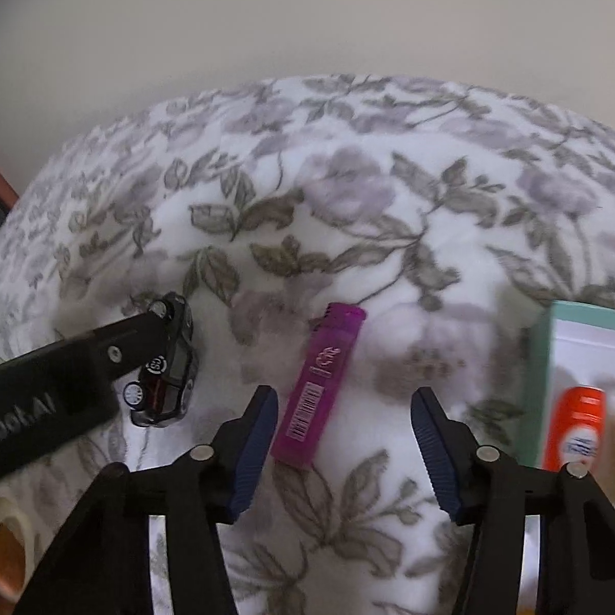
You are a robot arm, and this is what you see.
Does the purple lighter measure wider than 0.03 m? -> no
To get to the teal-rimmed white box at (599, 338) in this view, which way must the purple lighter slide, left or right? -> right
